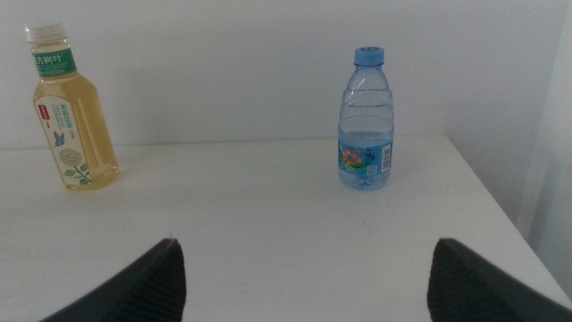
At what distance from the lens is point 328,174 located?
545 mm

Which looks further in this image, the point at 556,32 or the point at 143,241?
the point at 556,32

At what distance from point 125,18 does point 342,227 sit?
16.70 inches

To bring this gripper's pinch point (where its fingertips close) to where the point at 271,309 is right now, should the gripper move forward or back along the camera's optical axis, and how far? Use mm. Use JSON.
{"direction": "forward", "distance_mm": 223}

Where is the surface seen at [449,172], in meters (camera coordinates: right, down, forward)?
(0.217, 0.016, 0.541)

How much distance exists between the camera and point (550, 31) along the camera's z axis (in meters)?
0.570

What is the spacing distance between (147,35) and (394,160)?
15.72 inches

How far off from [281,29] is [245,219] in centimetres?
28.6

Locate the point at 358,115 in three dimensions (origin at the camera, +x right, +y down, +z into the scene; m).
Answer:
(0.084, -0.051, 0.463)

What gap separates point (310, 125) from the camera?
2.138ft

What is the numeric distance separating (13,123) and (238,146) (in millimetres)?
368

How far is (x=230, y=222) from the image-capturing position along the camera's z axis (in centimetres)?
45.4

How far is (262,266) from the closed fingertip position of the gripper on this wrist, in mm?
281

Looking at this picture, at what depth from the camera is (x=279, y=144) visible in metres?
0.645

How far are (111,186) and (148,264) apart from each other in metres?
0.490

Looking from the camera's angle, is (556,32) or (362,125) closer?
(362,125)

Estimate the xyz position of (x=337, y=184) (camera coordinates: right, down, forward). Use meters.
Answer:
(0.066, 0.032, 0.520)

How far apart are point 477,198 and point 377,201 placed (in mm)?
119

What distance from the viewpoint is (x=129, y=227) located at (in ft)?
1.491

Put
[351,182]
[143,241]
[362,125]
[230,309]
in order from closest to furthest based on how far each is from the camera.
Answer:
[230,309] → [143,241] → [362,125] → [351,182]

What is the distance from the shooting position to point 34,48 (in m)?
0.458

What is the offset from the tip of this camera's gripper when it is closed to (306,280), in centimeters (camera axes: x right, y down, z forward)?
(1.2, 7.8, 25.1)

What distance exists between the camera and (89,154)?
1.694ft

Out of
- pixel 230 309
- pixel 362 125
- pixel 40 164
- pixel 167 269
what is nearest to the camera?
pixel 167 269

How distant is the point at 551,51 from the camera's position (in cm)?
58.2

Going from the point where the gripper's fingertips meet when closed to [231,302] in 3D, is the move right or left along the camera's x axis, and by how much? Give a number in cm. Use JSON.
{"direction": "left", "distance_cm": 5.4}

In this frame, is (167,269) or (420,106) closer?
(167,269)
